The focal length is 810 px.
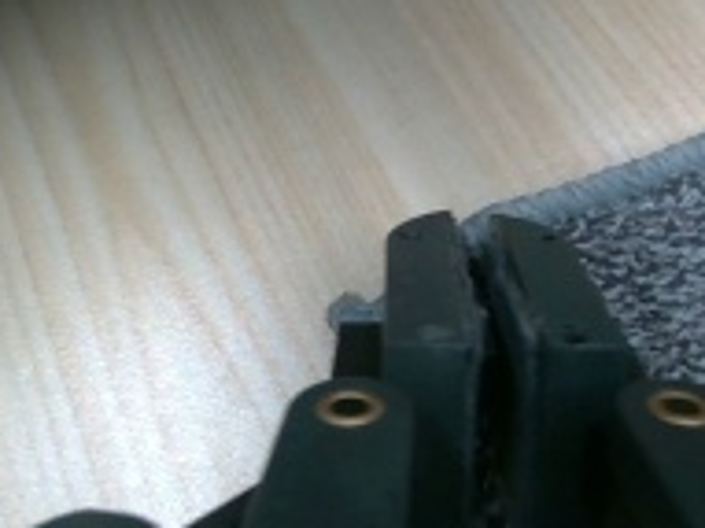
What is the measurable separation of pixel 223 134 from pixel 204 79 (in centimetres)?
1.1

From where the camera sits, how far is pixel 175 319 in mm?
119

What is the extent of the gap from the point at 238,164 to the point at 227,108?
0.01m

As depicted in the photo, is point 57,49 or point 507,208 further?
point 57,49

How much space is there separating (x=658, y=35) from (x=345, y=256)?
65 millimetres

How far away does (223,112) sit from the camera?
13.0 centimetres

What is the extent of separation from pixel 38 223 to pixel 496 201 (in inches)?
2.76

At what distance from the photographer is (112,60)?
0.443 ft

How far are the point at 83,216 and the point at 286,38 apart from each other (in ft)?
0.14

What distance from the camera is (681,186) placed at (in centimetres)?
10.5

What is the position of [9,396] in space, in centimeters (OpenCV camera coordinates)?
(-4.8, 1.9, 11.7)

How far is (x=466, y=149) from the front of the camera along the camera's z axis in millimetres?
125

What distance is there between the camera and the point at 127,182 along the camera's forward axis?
0.417 ft

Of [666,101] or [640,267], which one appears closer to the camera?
[640,267]

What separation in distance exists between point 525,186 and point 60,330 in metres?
0.07

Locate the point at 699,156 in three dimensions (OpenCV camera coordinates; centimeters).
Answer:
(4.9, -1.5, 11.0)

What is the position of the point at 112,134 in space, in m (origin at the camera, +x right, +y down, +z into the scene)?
(-0.038, -0.021, 0.130)

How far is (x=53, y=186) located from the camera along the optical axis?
128mm

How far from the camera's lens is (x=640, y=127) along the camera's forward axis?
0.403 feet

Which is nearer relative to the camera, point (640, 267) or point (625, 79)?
point (640, 267)

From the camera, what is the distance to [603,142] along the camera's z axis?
12.2cm
